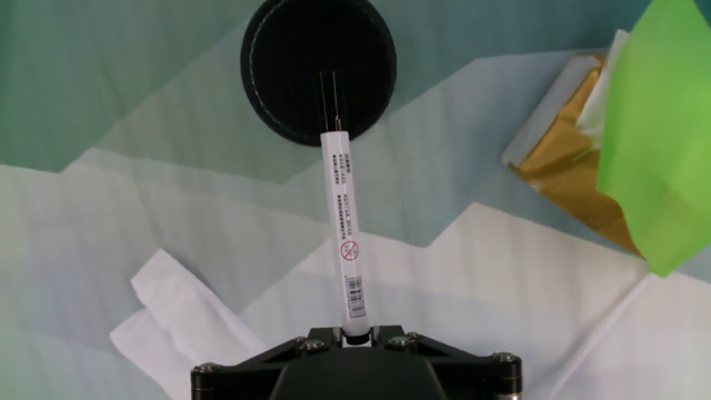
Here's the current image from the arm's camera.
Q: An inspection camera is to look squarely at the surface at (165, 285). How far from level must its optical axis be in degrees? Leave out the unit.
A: 78
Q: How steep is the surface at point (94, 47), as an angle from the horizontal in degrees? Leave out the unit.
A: 0
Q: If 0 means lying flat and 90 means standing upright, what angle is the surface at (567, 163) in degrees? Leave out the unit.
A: 17
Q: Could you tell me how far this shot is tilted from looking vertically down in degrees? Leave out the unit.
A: 14
